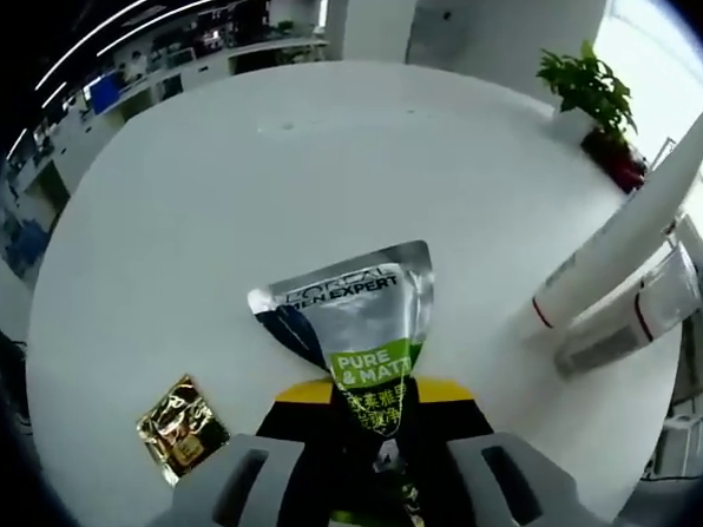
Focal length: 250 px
Query: How far do you reckon the spot at (294,130) is from the small gold sachet located at (181,428)?
(1) 0.082 meters
(2) 0.163 meters
(3) 0.322 meters
(4) 0.041 meters
Result: 3
Query: Find the distance between the small gold sachet located at (181,428) and the camera.
(1) 0.095 meters
(2) 0.047 meters
Result: 1
Query: How far back from the lens is the spot at (475,373)?
(1) 0.235 meters
(2) 0.068 meters
(3) 0.126 meters
Result: 3
Query: what depth is the spot at (152,244) at
(1) 0.359 meters
(2) 0.169 meters
(3) 0.079 meters
(4) 0.037 meters
Result: 2
Query: Which is the more faraway one, the spot at (540,433) or the spot at (355,143)?
(1) the spot at (355,143)
(2) the spot at (540,433)
Result: 1
Query: Estimate the real-world distance between the spot at (475,373) and the spot at (355,143).
(1) 0.255 meters
(2) 1.221 meters
(3) 0.558 meters
Result: 1
Query: Camera-to-spot at (294,130) range?
(1) 0.606 meters
(2) 0.279 meters
Result: 2
Query: what depth is the spot at (277,175) at
(1) 0.143 meters
(2) 0.221 meters
(3) 0.340 meters
(4) 0.093 meters
Result: 2
